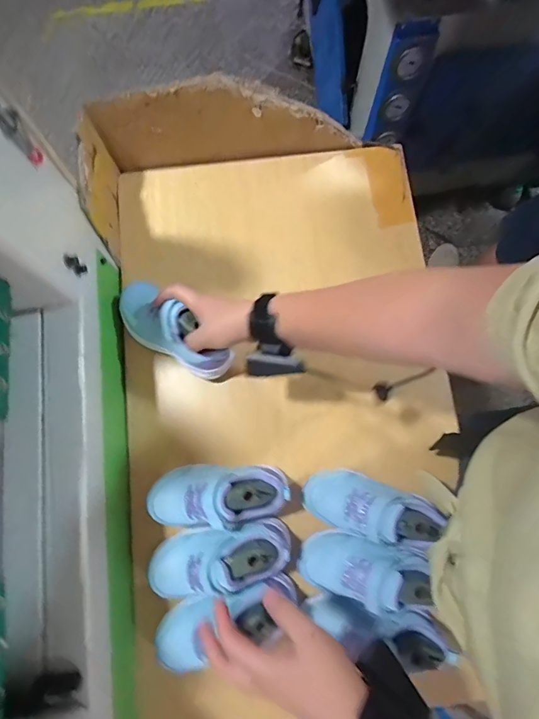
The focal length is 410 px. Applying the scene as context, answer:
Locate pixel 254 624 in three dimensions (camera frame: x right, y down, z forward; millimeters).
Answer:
(-18, 303, 470)

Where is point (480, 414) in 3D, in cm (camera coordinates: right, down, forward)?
(29.8, 7.8, 58.1)

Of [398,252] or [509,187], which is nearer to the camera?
[398,252]

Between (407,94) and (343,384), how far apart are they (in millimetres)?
759

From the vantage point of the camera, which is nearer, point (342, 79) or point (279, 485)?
point (279, 485)

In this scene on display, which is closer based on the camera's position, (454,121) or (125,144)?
(125,144)

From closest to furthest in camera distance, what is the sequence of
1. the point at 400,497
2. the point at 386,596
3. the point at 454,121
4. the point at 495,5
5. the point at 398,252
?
1. the point at 386,596
2. the point at 400,497
3. the point at 398,252
4. the point at 495,5
5. the point at 454,121

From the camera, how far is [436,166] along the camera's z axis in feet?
4.489

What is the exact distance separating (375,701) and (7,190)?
1.852 feet

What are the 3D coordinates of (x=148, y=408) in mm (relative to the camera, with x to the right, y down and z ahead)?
(-179, 73, 605)

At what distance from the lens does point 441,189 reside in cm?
148.2

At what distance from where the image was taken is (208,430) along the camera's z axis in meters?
0.608

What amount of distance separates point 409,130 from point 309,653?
4.447 feet

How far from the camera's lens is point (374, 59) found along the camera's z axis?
98.9 centimetres

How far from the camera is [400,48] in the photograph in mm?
847

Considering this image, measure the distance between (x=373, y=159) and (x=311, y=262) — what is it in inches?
8.10

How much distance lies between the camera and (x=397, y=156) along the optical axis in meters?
0.678

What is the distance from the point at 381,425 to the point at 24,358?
47.9cm

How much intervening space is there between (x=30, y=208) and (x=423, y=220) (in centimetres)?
136.7

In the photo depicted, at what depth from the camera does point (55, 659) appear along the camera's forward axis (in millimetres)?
418

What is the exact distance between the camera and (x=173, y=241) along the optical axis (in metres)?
0.652

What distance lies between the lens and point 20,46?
6.050 ft

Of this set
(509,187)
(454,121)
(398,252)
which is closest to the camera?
(398,252)
